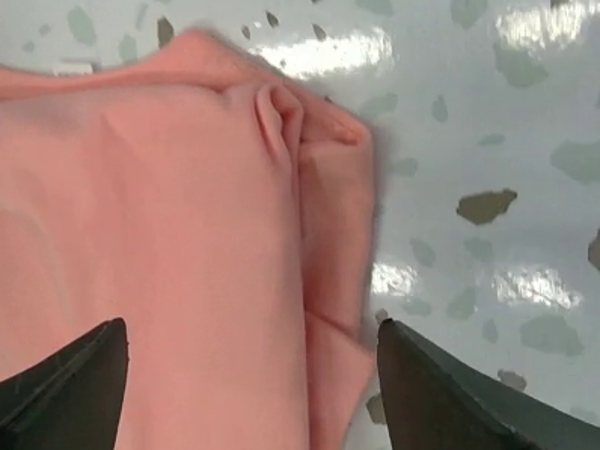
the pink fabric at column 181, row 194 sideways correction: Left by 3cm.
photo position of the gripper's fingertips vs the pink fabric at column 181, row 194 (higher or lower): Lower.
